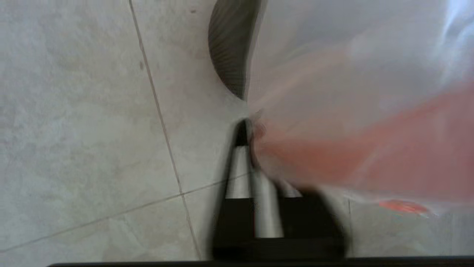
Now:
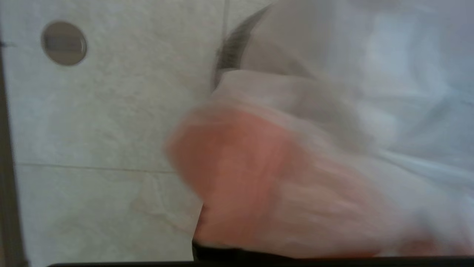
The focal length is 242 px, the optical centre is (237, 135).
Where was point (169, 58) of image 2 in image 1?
[88, 87]
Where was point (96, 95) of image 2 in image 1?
[14, 157]
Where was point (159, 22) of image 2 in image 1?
[60, 51]
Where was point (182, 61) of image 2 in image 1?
[104, 86]
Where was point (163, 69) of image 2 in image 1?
[85, 102]
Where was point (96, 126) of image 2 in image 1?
[29, 191]
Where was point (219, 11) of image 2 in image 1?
[127, 20]
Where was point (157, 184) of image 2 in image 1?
[126, 225]
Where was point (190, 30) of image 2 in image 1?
[101, 50]
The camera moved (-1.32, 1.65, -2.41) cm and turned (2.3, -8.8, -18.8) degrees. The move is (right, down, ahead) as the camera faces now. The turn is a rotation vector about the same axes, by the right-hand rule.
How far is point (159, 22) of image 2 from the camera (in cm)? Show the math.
Same point in image 1: (60, 51)
Lens distortion: small
Without the rotation = (60, 51) rotated by (-2.3, 8.8, 18.8) degrees = (143, 26)
Parallax in x = 143 - 159 = -16 px
Pixels from centre = 143 - 237 = -94 px
Depth = (focal length · move right - pixels from centre · move ahead) / parallax = (242 · (-1.32) - (-94) · (-2.41)) / (-16) = (-319.44 - 226.54) / (-16) = -545.98 / (-16) = 34.1 cm
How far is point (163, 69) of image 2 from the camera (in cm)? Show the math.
Same point in image 1: (85, 102)
Lens distortion: small
Without the rotation = (85, 102) rotated by (-2.3, 8.8, 18.8) degrees = (148, 76)
Parallax in x = 148 - 163 = -15 px
Pixels from centre = 148 - 237 = -89 px
Depth = (focal length · move right - pixels from centre · move ahead) / parallax = (242 · (-1.32) - (-89) · (-2.41)) / (-15) = (-319.44 - 214.49) / (-15) = -533.93 / (-15) = 35.6 cm
